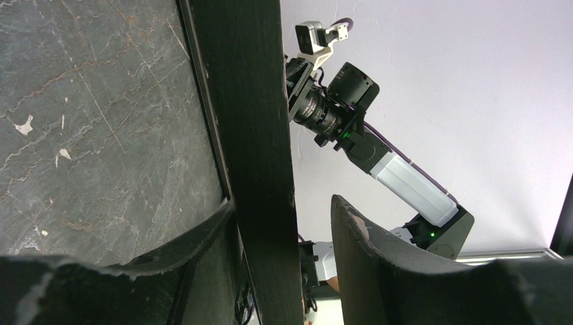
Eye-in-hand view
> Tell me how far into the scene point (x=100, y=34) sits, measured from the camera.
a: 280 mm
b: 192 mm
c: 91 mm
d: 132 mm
b
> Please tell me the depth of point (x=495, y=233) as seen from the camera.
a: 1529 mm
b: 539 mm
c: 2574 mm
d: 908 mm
d
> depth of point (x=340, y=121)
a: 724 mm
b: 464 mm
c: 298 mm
b
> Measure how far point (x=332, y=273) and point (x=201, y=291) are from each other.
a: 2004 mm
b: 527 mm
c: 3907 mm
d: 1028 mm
b
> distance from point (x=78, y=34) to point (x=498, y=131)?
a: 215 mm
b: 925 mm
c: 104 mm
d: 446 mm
b
